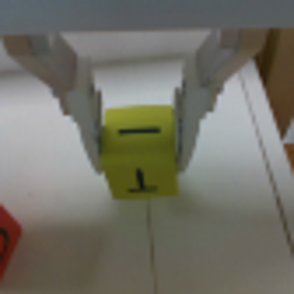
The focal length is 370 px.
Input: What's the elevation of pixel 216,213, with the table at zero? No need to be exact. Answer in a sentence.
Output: Its height is 0 in.
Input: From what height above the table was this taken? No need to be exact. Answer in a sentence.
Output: The camera is at 8 in.
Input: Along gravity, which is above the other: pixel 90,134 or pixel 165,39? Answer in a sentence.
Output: It's pixel 90,134.
